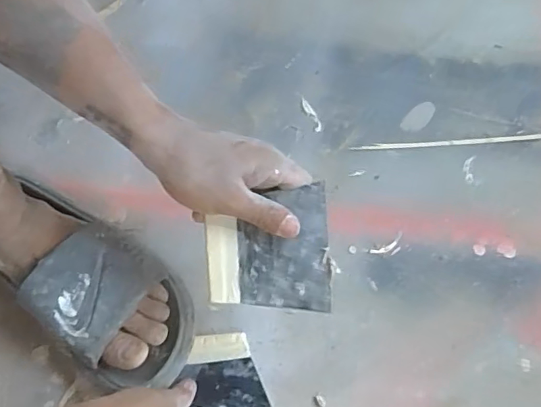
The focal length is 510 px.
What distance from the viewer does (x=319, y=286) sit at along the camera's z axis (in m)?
0.422

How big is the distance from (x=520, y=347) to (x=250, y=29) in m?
0.459

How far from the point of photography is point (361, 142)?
57.3cm

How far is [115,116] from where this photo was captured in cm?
35.4

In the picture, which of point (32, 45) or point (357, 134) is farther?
point (357, 134)

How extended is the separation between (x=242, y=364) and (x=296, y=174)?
0.217 meters

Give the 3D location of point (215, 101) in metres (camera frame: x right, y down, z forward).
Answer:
(-0.063, -0.117, 0.588)

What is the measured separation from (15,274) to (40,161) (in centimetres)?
14.4

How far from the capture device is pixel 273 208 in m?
0.401

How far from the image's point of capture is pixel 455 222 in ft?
1.812

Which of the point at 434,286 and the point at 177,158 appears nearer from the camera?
the point at 177,158

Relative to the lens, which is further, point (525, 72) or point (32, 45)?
point (525, 72)

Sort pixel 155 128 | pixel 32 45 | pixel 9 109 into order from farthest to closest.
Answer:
pixel 9 109
pixel 155 128
pixel 32 45

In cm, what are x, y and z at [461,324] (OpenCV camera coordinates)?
(20.0, 12.6, 52.6)

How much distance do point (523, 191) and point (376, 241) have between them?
17.7 cm

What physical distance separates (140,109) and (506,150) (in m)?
0.419

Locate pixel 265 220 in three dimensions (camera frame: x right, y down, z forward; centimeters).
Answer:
(-0.3, 1.3, 39.9)

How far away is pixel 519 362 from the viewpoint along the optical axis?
51.4 cm

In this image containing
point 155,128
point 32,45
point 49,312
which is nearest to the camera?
point 32,45

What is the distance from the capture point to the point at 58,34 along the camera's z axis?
319 millimetres

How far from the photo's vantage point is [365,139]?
0.574 m

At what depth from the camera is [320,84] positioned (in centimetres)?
59.1

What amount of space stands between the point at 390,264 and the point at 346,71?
0.753ft
